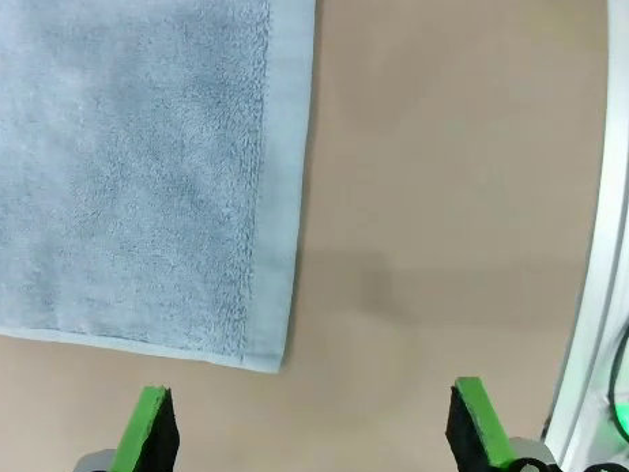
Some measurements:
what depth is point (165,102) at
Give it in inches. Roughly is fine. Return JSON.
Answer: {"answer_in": 8}
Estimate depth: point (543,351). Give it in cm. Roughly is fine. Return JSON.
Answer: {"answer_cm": 22}
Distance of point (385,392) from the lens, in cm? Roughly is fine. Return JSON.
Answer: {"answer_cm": 23}
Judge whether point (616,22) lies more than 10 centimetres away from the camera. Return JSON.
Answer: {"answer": true}
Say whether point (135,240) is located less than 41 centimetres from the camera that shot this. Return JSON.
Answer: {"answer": true}
